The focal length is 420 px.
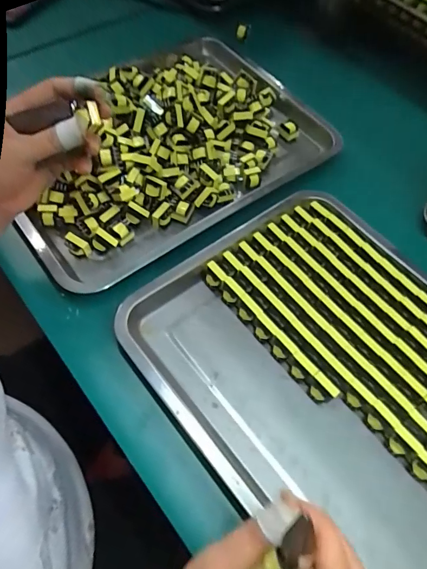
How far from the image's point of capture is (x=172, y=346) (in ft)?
1.290

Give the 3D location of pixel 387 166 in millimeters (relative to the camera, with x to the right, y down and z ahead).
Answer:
(260, -177, 621)

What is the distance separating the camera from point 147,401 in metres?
0.369

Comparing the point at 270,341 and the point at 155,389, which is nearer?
the point at 155,389

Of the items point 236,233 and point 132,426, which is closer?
point 132,426

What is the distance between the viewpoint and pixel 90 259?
17.44 inches

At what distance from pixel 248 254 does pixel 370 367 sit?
15.8 centimetres

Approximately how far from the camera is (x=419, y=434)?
0.349 meters

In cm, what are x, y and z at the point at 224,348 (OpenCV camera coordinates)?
(1.1, 6.1, 40.0)

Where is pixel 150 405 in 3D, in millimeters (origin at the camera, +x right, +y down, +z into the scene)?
(-55, 107, 367)

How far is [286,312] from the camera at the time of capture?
0.401 metres

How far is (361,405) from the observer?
0.364m

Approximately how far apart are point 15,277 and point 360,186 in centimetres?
50.7

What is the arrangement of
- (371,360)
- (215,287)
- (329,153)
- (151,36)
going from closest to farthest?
(371,360), (215,287), (329,153), (151,36)

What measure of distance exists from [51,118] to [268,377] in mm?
293

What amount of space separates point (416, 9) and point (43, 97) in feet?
1.904

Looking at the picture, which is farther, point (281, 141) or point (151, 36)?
point (151, 36)

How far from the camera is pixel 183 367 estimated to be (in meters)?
0.384

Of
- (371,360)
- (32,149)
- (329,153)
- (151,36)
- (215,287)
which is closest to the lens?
(32,149)

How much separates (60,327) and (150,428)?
130 millimetres

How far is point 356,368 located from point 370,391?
0.023 metres

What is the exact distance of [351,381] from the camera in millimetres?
365

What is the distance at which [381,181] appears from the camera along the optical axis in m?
0.636
